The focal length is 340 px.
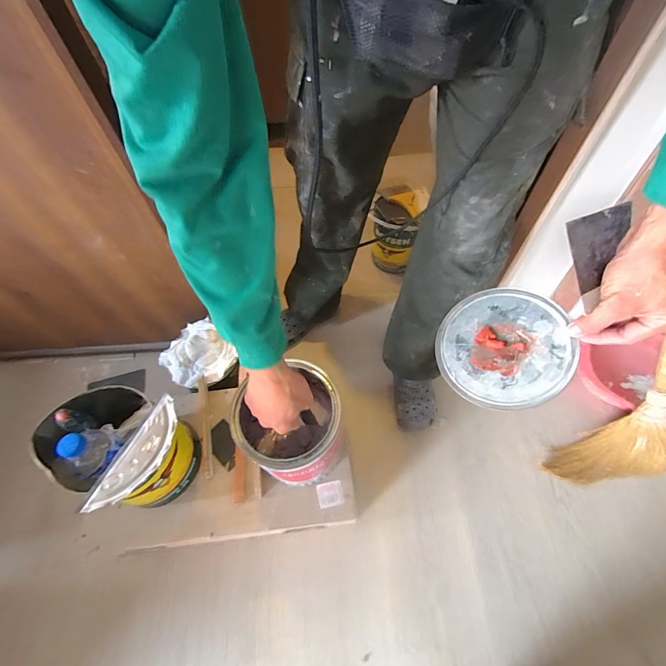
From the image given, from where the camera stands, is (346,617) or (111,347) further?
(111,347)

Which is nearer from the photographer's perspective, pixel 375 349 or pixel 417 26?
pixel 417 26

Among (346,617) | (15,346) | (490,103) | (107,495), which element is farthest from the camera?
(15,346)

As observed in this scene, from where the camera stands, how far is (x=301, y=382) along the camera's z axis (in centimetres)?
44.5

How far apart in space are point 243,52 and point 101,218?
521mm

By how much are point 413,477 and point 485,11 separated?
2.748 feet

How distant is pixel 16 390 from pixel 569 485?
1.520m

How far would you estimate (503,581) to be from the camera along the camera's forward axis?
28.57 inches

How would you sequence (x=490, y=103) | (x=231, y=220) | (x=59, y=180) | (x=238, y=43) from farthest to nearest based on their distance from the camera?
(x=59, y=180) > (x=490, y=103) > (x=231, y=220) > (x=238, y=43)

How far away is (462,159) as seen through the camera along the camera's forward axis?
499 mm

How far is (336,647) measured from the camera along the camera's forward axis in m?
0.664

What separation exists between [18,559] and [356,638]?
753 millimetres

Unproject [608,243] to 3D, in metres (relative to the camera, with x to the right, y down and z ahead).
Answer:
(0.291, -0.094, 0.363)

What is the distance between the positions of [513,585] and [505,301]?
2.146 ft

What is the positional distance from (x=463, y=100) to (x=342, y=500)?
65.6 centimetres

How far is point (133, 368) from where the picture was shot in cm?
100.7

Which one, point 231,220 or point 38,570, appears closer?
point 231,220

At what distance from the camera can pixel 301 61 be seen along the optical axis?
18.76 inches

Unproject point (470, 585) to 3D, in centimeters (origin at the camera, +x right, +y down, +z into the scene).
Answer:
(28.9, 53.0, 72.1)

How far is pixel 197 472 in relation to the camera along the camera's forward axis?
0.651 m

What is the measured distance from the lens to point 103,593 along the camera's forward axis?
71.0 centimetres

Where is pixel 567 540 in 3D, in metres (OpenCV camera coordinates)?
(0.519, 0.459, 0.762)

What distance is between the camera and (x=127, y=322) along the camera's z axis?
0.921 meters
